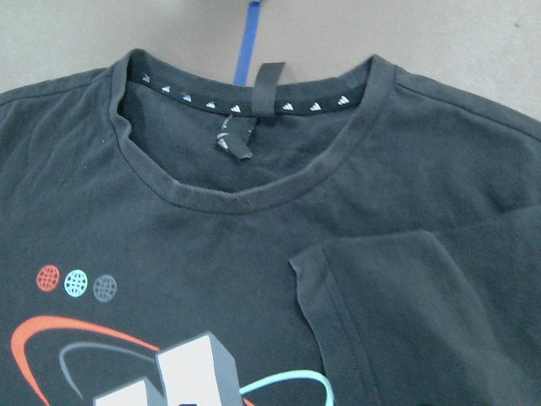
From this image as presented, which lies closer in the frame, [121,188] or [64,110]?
[121,188]

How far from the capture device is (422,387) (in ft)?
0.64

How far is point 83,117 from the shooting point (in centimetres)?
30.8

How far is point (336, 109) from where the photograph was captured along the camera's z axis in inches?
10.58

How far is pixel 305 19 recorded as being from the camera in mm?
294

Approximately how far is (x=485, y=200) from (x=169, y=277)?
20.1 centimetres

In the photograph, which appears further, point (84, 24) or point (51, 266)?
point (84, 24)

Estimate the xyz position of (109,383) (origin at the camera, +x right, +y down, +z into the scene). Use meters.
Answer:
(-0.103, 0.115, 0.247)

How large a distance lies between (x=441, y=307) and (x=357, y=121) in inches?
4.85

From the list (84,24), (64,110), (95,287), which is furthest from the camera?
(84,24)

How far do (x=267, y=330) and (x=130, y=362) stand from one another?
0.09m

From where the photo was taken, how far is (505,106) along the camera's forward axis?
242 mm

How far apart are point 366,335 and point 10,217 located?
10.68 inches

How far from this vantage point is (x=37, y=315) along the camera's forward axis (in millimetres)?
270

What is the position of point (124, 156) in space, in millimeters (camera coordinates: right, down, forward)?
(-107, -33, 285)

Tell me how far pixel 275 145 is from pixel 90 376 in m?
0.19

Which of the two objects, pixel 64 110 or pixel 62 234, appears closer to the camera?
pixel 62 234

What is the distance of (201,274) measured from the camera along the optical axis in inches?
9.94

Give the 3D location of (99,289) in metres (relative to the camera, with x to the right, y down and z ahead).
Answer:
(-0.117, 0.060, 0.266)

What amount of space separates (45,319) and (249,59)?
0.23m

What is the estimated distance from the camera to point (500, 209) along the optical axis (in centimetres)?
22.6

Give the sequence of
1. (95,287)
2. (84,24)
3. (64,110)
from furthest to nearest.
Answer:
(84,24) > (64,110) > (95,287)

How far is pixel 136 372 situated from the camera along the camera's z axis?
0.805 ft
